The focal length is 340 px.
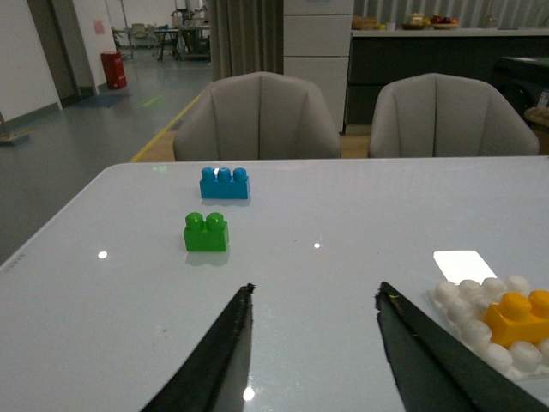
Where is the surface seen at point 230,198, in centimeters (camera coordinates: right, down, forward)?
(-9.0, -2.5, 70.0)

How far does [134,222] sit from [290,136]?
0.553 meters

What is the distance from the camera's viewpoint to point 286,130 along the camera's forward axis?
3.343 ft

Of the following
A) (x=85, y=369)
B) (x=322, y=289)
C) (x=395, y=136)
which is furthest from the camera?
(x=395, y=136)

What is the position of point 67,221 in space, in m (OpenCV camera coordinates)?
(-0.391, 0.019, 0.642)

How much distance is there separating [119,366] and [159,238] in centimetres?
24.8

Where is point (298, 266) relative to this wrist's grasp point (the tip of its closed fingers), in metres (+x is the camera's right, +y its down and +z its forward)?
(0.027, 0.062, 0.412)

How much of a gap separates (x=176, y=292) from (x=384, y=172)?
0.587 meters

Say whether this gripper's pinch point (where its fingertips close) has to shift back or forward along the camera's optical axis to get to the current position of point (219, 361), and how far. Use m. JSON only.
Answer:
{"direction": "back", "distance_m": 0.032}

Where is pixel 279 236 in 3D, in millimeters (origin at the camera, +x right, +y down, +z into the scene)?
(8, 43, 584)

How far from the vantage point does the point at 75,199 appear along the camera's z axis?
2.363 feet

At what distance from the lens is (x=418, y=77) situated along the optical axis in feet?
3.369

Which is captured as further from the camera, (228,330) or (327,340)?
(327,340)

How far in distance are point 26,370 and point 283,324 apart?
286 mm

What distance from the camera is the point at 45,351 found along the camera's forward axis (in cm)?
38.8

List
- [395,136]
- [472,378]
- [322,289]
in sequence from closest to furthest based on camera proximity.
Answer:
[472,378], [322,289], [395,136]

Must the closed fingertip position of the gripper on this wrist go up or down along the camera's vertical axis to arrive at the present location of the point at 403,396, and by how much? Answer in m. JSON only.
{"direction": "down", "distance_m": 0.025}

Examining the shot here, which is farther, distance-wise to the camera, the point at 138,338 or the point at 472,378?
the point at 138,338

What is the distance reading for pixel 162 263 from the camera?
1.712ft

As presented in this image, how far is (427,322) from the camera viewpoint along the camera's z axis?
3.13 inches

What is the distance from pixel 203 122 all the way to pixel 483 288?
0.835 m

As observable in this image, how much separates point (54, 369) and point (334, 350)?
307 millimetres

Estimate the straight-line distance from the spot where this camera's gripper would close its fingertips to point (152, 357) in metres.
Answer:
0.343

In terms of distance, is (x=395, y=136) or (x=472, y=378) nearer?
(x=472, y=378)

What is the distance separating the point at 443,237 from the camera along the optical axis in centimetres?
57.9

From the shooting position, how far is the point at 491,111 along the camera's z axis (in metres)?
0.985

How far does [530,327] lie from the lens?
34.3 cm
